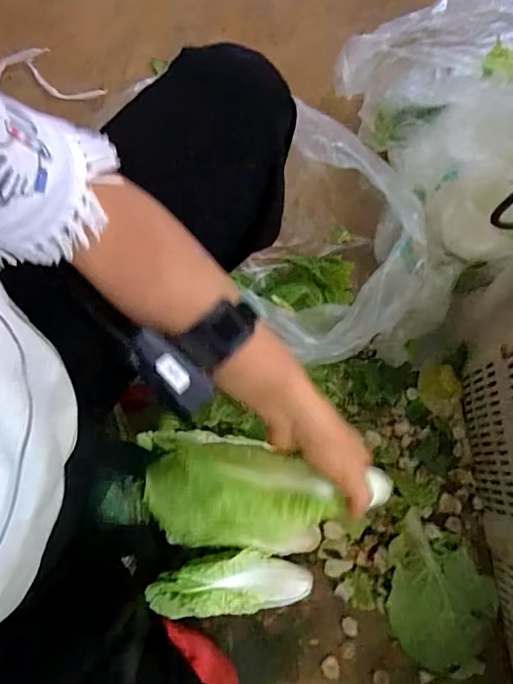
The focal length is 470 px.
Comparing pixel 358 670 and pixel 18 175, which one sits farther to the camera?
pixel 358 670

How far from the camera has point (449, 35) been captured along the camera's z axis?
55.4 cm

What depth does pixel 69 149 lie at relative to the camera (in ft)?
0.949

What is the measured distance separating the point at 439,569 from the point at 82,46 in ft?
3.512

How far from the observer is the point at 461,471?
2.078 ft

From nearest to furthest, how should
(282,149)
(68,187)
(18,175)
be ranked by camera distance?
(18,175)
(68,187)
(282,149)

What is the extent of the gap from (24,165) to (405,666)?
2.214ft

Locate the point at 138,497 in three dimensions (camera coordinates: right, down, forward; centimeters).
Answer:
(-13.3, 17.5, 53.0)

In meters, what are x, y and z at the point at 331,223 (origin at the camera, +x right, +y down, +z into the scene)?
(0.116, -0.182, 0.723)

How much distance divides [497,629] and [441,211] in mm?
512

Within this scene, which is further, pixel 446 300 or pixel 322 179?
pixel 322 179

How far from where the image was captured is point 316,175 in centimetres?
71.7

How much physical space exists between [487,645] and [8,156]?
709 mm

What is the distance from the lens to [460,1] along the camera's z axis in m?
0.592

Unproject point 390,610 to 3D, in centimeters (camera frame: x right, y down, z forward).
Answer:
(17.0, 34.1, 59.7)

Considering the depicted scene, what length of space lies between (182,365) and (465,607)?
0.514m

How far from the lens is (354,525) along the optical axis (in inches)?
24.45

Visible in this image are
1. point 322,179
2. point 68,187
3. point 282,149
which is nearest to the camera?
point 68,187

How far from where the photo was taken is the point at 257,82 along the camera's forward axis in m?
0.360

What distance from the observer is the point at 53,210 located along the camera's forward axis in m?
0.281

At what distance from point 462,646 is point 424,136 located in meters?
0.652

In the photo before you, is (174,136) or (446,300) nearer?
(174,136)

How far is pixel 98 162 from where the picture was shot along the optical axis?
29.9 centimetres
